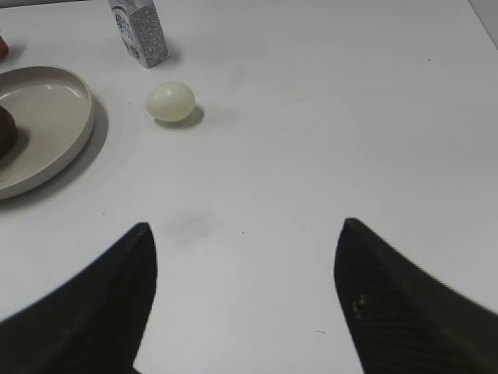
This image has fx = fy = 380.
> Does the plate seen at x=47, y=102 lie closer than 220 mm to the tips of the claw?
no
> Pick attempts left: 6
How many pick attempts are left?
6 attempts
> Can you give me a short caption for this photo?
A gripper's two dark fingers reach over a white table with a few objects near its far left corner.
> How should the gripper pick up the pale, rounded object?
Close the fingers gently around its sides, because its smooth, rounded shape could slip or roll.
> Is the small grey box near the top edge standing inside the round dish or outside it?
It is outside the dish, on the white surface.
